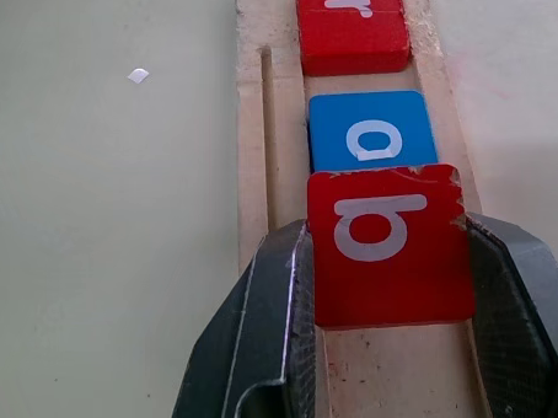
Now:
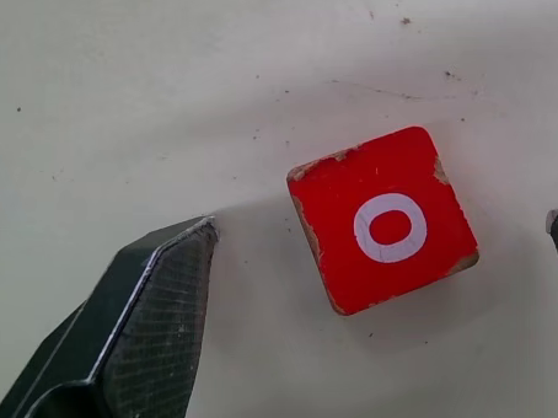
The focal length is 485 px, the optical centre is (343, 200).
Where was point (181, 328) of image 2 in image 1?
on the gripper
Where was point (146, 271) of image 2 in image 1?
on the gripper
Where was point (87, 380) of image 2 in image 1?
on the gripper
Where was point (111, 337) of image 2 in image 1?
on the gripper
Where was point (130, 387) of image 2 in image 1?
on the gripper
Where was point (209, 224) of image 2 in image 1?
moved
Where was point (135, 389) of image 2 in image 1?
on the gripper
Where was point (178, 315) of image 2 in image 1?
on the gripper
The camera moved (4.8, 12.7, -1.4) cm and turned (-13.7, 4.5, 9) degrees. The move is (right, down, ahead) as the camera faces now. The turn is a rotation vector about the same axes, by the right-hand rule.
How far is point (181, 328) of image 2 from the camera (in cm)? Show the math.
Same point in image 1: it moves with the camera, so can't triangulate
Depth ≈ 7.9 cm
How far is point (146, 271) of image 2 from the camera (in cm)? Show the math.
Same point in image 1: it moves with the camera, so can't triangulate
Depth ≈ 7.0 cm
